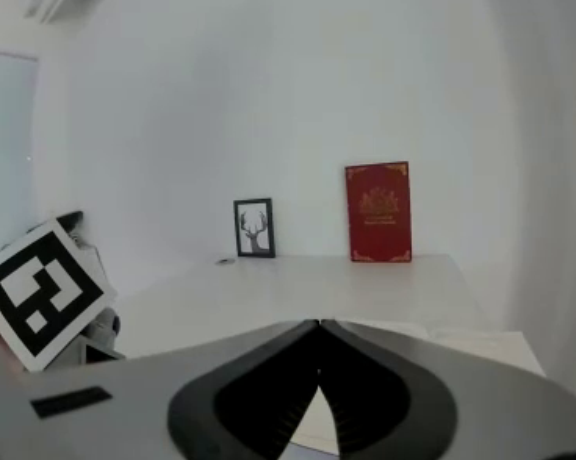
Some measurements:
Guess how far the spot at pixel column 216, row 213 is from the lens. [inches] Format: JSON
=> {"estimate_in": 34.2}
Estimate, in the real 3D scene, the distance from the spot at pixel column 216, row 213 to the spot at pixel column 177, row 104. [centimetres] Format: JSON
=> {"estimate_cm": 47.8}
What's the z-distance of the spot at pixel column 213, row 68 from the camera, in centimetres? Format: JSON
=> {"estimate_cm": 75.0}
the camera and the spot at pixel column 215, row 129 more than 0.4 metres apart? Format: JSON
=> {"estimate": true}
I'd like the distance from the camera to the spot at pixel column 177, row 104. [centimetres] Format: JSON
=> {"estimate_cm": 85.5}
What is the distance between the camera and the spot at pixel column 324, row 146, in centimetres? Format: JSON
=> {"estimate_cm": 64.4}
